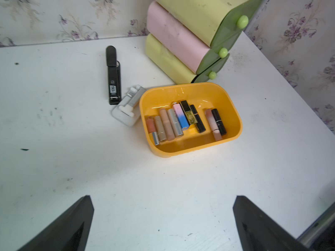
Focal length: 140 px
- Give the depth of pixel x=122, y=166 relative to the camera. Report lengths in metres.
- 0.32 m
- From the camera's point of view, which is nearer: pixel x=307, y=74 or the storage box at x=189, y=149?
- the storage box at x=189, y=149
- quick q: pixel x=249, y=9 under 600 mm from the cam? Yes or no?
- yes
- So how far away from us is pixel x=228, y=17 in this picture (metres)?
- 0.27 m
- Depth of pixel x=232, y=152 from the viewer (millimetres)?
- 388 mm
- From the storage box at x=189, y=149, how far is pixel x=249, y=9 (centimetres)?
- 32 cm
